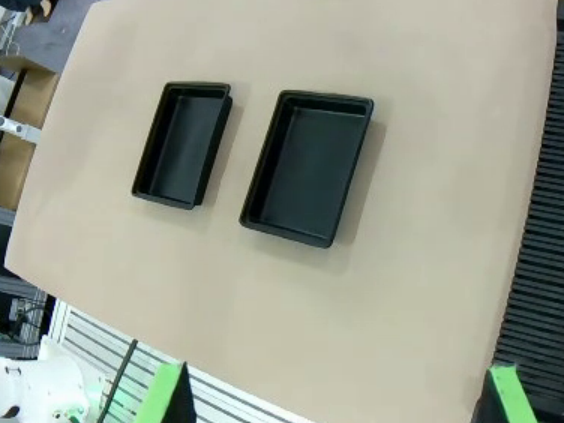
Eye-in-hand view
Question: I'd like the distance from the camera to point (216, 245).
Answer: Approx. 29.3 in

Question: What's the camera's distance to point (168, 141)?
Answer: Approx. 33.1 in

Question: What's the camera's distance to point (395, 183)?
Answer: Approx. 24.7 in

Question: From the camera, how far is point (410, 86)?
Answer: Approx. 25.4 in

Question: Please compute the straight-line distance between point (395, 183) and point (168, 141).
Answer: Approx. 15.3 in

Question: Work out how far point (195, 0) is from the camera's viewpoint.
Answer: Approx. 35.3 in

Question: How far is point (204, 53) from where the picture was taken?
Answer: Approx. 33.4 in

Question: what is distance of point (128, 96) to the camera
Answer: Approx. 36.4 in

